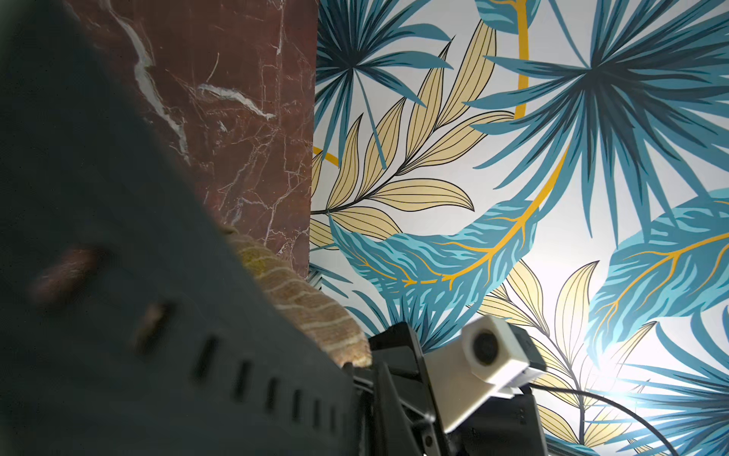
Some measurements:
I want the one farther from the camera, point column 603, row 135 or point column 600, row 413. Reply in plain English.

Point column 600, row 413, by depth.

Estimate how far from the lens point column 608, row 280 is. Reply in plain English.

I'd estimate 48.3 cm.

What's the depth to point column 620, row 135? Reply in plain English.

Roughly 41.9 cm.

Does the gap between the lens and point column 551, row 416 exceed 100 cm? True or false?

false

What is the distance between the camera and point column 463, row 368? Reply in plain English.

It's roughly 18.8 cm from the lens.

